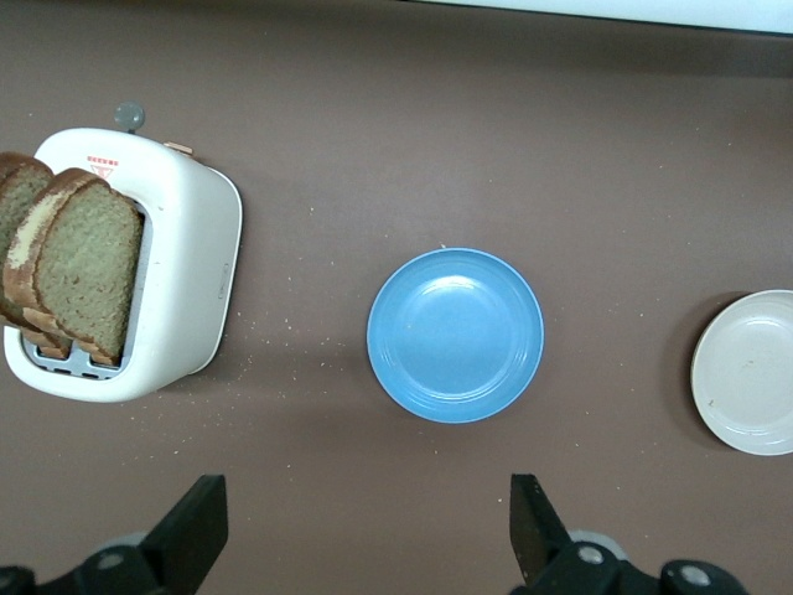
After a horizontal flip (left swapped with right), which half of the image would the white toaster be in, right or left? right
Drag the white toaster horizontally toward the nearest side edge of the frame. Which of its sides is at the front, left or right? left
